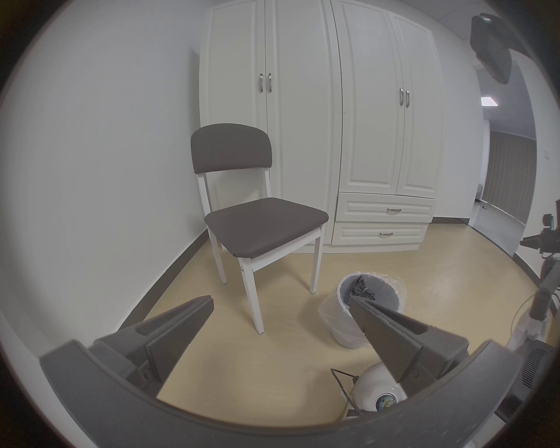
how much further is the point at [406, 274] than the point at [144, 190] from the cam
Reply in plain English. Looks like 6.5 inches.
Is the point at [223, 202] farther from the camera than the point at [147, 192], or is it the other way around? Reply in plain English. The point at [223, 202] is the more distant one.
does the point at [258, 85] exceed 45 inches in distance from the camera no
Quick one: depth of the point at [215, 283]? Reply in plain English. The point at [215, 283] sits about 31.6 inches away.
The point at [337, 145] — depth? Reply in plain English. The point at [337, 145] sits about 28.7 inches away.
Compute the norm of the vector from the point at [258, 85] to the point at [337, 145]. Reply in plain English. Just about 20.7 inches.
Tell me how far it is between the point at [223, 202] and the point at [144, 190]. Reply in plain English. The distance is about 18.2 inches.
